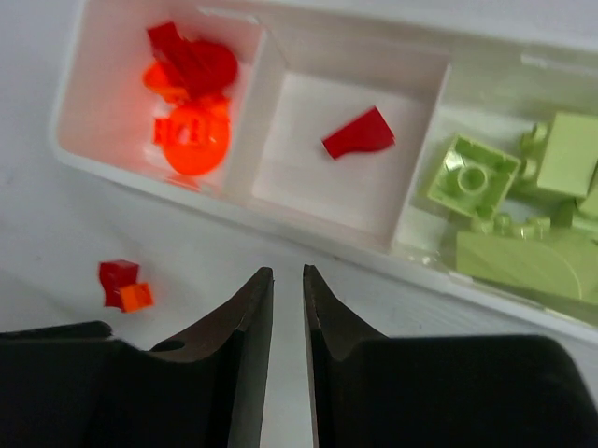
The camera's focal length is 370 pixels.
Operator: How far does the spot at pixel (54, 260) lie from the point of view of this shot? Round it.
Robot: roughly 0.26 metres
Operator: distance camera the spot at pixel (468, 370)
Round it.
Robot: roughly 0.03 metres
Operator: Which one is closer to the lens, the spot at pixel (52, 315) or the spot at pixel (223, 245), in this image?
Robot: the spot at pixel (223, 245)
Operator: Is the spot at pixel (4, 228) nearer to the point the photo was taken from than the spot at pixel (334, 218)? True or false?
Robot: false
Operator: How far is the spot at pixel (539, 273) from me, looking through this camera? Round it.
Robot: roughly 0.14 metres
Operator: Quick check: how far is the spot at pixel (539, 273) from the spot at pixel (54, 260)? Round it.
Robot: roughly 0.30 metres
